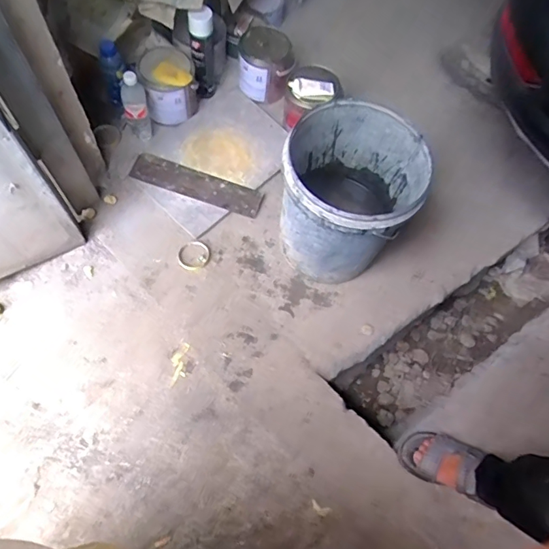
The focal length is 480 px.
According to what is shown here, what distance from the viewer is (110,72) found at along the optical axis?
1.33 metres

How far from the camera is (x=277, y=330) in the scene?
120.5cm

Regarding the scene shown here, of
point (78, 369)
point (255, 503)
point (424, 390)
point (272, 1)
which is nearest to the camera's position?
point (255, 503)

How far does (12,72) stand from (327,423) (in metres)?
0.97

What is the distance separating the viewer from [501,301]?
150.3 cm

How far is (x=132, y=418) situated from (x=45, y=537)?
310 mm

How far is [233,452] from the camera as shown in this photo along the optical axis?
1089 mm

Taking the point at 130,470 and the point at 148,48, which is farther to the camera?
the point at 148,48

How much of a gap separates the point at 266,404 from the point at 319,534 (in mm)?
294

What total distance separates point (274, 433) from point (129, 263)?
0.57 m

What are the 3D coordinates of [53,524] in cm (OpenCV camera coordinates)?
(-49.8, 56.3, 107.7)

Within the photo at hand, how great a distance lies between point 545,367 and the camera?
4.045 ft

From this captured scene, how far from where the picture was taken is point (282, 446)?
109.6cm

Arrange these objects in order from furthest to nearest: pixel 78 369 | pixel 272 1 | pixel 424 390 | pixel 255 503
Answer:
pixel 272 1 → pixel 424 390 → pixel 78 369 → pixel 255 503

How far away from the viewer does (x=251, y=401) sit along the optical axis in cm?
112.8

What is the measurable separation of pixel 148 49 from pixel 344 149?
66.1 cm

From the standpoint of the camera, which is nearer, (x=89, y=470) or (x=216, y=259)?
(x=89, y=470)

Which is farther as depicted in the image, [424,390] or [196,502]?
[424,390]

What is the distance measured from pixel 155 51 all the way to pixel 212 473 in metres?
1.10

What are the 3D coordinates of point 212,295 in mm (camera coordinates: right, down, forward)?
(-160, 53, 1236)

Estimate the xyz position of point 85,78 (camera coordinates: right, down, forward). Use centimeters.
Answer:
(-53.3, -55.3, 134.7)

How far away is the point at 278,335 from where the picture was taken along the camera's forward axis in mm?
1200

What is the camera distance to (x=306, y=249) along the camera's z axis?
1.14m
